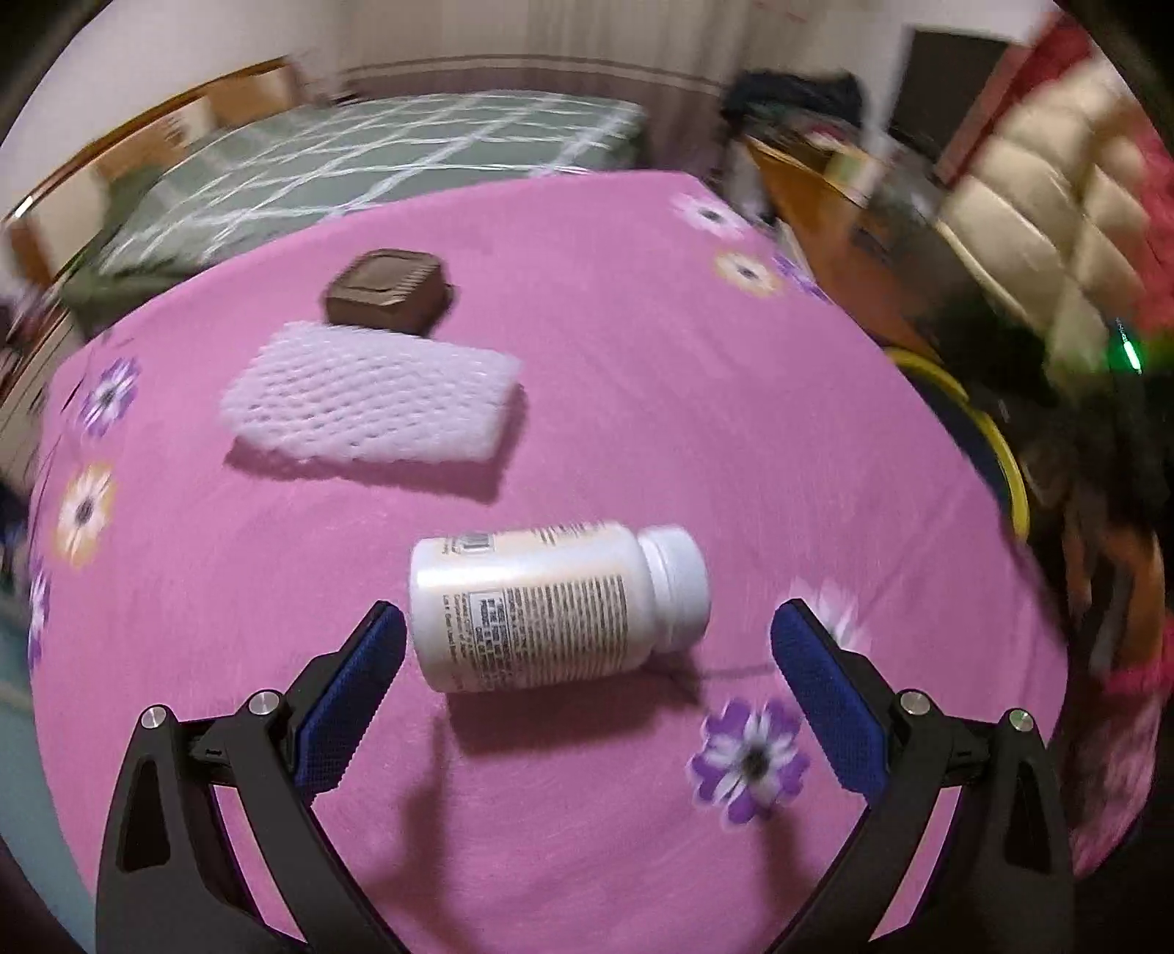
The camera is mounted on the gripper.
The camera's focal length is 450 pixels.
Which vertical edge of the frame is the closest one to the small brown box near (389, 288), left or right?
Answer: left
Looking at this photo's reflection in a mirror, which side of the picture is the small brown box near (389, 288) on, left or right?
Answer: right
